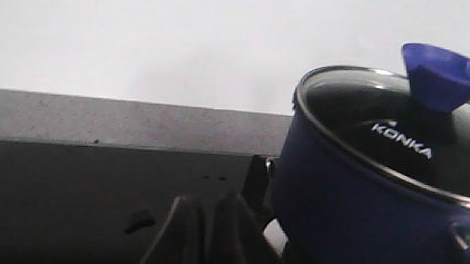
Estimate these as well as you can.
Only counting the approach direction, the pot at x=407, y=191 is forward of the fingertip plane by 15.5 cm.
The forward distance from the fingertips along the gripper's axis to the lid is 19.8 cm.
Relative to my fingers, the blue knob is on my right.
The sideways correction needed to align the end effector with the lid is 12.1 cm to the right.
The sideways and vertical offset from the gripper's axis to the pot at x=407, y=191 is 10.6 cm to the right and 8.6 cm down.
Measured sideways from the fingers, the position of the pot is 10.6 cm to the right.
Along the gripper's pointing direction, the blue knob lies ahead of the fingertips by 20.6 cm.
